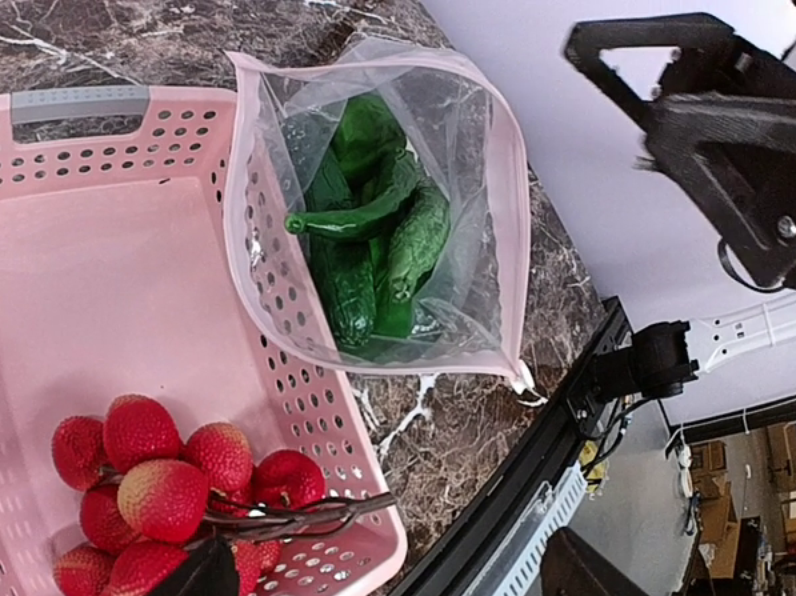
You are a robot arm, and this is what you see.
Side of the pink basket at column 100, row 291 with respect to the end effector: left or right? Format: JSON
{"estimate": "left"}
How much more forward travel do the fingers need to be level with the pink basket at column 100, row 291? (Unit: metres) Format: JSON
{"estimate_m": 0.16}
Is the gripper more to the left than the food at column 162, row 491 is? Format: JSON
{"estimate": false}
